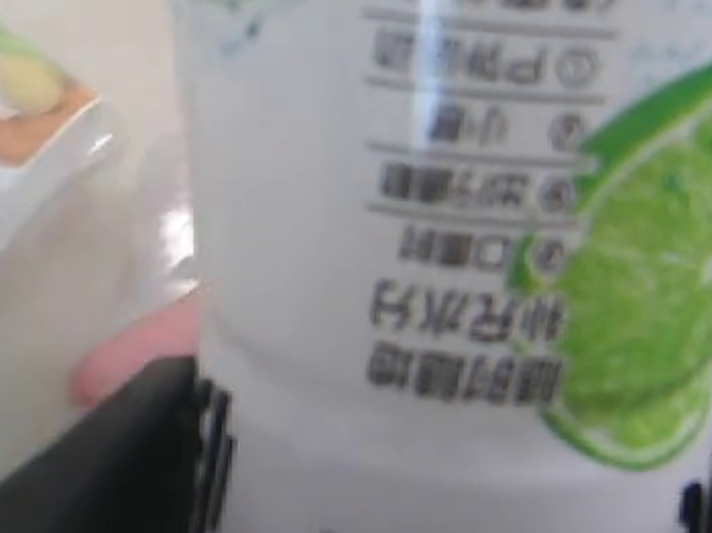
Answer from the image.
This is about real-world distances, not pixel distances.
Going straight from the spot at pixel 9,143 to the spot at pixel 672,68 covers 265 millimeters.
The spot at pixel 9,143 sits 303 millimeters from the camera.
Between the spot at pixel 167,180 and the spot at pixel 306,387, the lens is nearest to the spot at pixel 306,387.
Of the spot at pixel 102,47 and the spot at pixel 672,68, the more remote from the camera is the spot at pixel 102,47.
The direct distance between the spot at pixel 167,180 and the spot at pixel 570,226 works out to 318 millimeters.
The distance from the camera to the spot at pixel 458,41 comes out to 68 millimeters.
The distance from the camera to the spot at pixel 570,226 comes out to 74 millimeters.
